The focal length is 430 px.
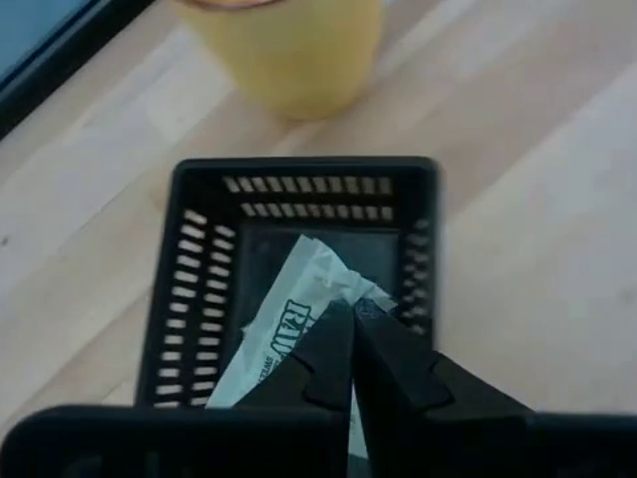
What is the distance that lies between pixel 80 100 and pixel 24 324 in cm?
14.8

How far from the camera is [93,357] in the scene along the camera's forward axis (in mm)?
233

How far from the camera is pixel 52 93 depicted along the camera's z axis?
0.927ft

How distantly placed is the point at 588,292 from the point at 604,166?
6.0 centimetres

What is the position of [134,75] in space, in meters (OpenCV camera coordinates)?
(-0.120, -0.106, 0.272)

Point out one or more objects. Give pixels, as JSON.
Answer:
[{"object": "sachet", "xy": [299, 312]}, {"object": "black tray", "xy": [193, 252]}]

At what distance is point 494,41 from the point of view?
0.757 feet

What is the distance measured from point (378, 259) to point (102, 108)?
203mm

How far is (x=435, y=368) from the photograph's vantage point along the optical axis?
70 millimetres

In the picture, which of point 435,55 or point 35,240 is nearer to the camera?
point 435,55

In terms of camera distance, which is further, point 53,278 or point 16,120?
point 16,120

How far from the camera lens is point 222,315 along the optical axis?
0.711 feet

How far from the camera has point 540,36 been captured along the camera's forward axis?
22.7 cm

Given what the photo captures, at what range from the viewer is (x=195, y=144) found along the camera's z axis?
0.826 feet

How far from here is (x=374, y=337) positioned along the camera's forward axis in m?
0.081

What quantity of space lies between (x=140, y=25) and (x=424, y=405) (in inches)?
12.08

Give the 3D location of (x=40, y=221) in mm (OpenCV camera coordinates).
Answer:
(-176, -11, 261)

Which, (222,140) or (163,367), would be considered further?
(222,140)
